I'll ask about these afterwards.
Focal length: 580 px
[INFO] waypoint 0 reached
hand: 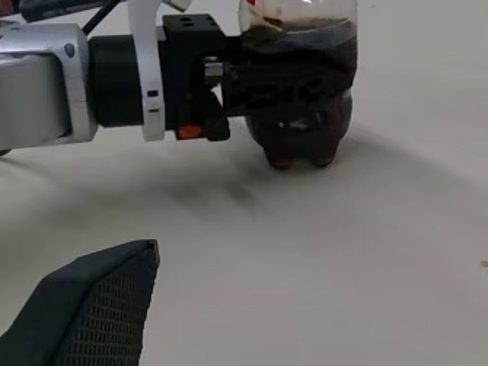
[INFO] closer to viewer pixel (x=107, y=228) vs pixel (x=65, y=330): Pixel (x=65, y=330).
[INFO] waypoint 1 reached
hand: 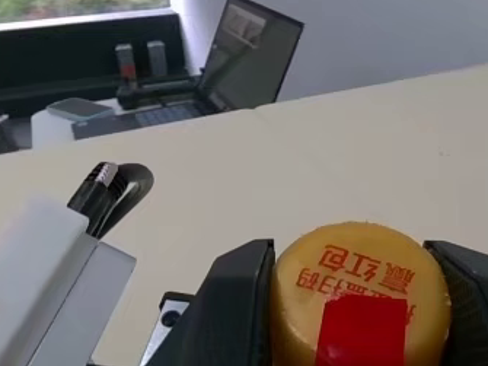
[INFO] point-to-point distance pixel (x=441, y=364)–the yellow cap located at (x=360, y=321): 18 millimetres.
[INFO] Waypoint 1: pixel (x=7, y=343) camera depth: 95 millimetres.
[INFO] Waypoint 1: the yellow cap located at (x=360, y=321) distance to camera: 76 millimetres.
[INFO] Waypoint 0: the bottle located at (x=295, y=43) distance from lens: 308 millimetres.
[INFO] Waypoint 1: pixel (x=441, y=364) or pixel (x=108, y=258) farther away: Pixel (x=108, y=258).
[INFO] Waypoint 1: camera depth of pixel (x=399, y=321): 76 millimetres.
